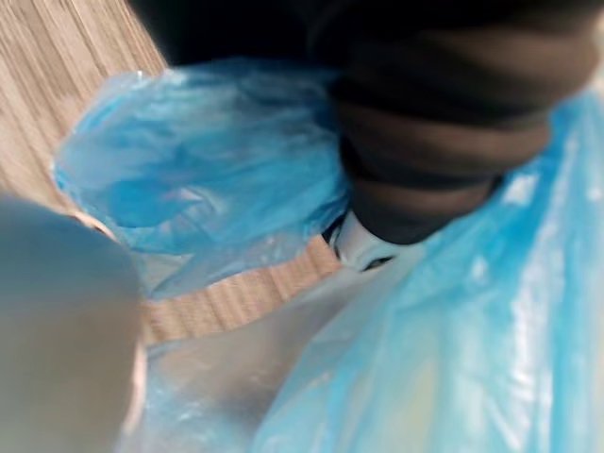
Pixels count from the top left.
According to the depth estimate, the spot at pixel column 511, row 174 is 0.092 meters from the camera.
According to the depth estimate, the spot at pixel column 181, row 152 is 0.066 meters from the camera.
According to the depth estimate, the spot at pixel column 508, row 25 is 0.037 meters from the camera.
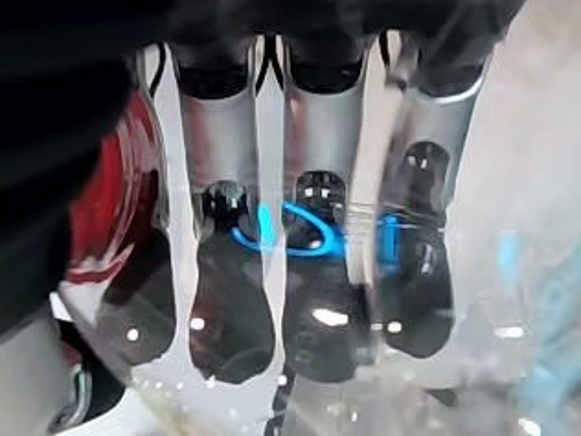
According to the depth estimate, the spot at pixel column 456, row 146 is 0.135 meters from the camera.
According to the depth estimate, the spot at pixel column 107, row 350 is 0.108 meters from the camera.
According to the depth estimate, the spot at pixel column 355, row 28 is 0.080 meters from the camera.
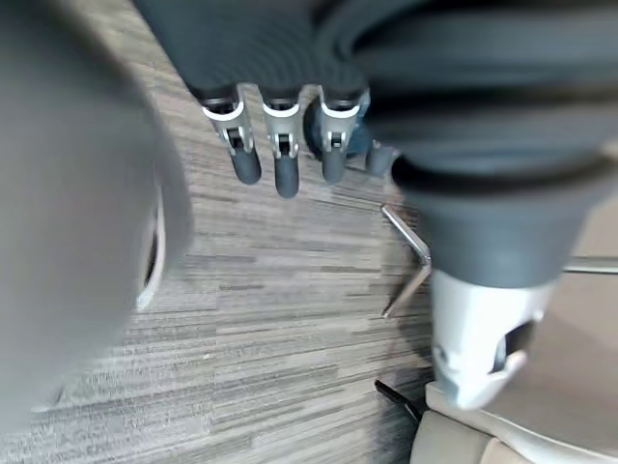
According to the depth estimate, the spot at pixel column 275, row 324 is 0.659 meters from the camera.
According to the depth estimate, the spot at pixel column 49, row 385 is 0.121 meters from the camera.
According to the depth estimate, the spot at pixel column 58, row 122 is 0.095 meters from the camera.
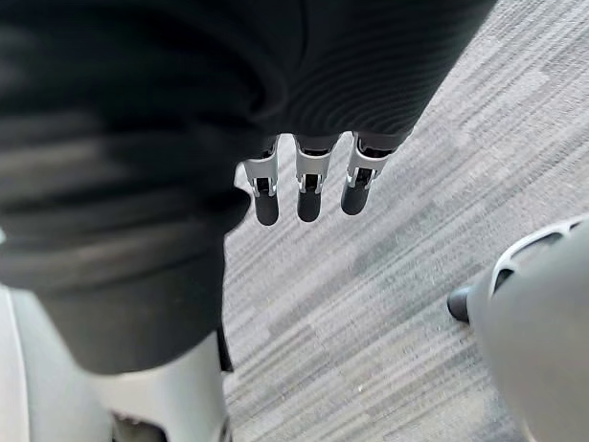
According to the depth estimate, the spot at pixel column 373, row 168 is 0.145 meters from the camera.
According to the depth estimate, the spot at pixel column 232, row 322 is 0.671 meters from the camera.
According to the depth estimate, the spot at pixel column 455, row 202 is 0.513 meters from the camera.
